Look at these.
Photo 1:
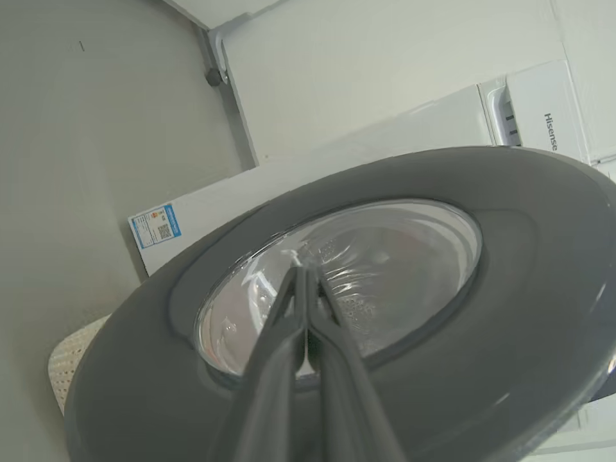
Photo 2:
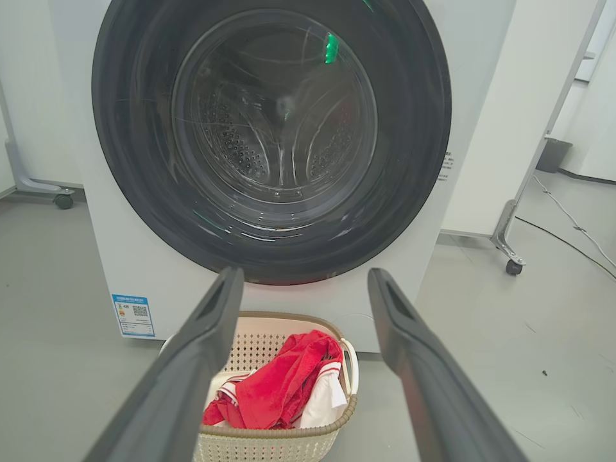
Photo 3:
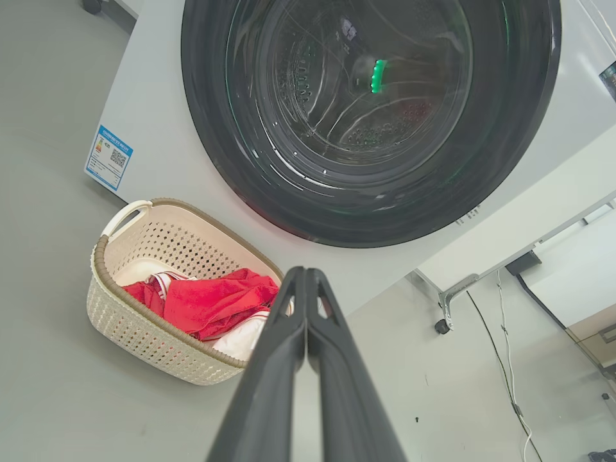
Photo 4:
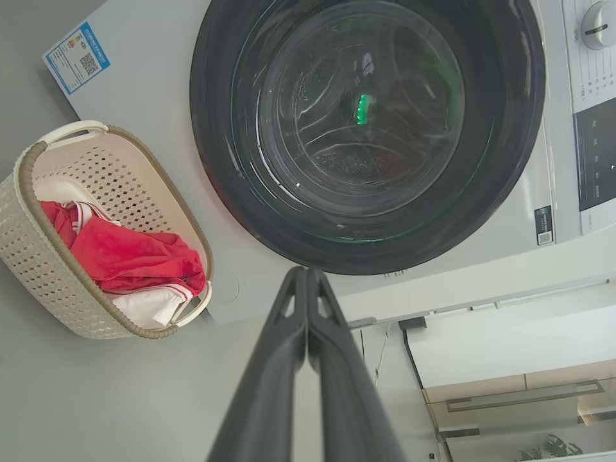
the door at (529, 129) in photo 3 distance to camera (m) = 0.365
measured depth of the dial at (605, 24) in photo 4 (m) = 0.310
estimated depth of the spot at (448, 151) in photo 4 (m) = 0.426
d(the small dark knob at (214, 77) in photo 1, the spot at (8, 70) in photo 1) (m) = 0.701
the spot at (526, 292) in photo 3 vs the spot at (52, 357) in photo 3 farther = spot at (526, 292) in photo 3
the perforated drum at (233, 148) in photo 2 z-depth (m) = 0.489
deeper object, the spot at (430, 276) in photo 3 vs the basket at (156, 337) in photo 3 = spot at (430, 276) in photo 3
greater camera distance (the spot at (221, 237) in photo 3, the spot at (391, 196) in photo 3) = spot at (221, 237) in photo 3
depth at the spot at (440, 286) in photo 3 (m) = 1.236
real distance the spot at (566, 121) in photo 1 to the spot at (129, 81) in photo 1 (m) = 0.890
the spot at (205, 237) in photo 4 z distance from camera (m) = 0.538
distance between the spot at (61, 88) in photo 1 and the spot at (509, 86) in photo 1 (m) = 0.757
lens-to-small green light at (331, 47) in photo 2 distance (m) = 0.387
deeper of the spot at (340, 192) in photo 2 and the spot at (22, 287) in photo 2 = spot at (22, 287) in photo 2
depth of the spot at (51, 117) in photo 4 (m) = 0.488
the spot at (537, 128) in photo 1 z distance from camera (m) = 0.363
